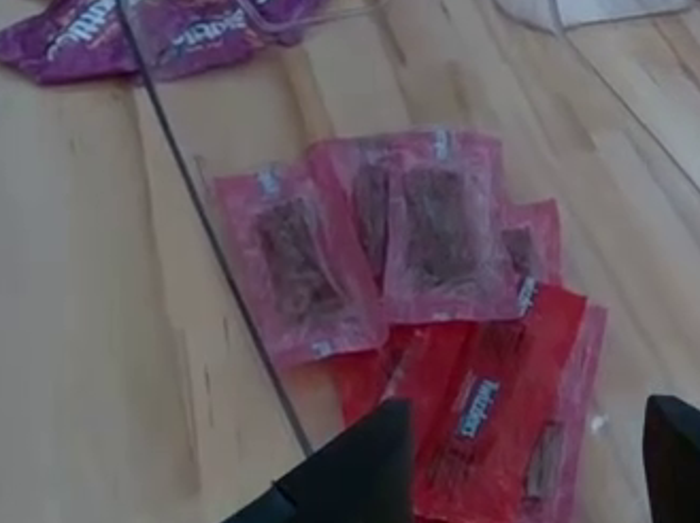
Operator: width of the red candy packet near (296,254) in inches? No need to be exact.
Robot: 2 inches.
